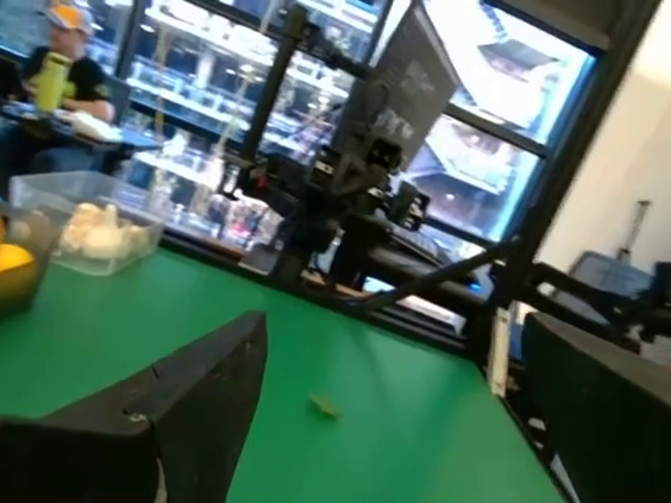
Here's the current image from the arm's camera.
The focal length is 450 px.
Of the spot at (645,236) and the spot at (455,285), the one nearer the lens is the spot at (455,285).
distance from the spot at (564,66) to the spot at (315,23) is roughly 2.89 m
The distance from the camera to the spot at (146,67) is 3.09 m.
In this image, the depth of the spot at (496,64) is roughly 3.24 m.
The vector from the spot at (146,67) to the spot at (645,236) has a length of 3.78 m.
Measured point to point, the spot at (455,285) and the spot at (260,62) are 2.64 m apart.
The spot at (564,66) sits 3.27 m from the camera.
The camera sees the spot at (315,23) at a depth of 1.11 m.
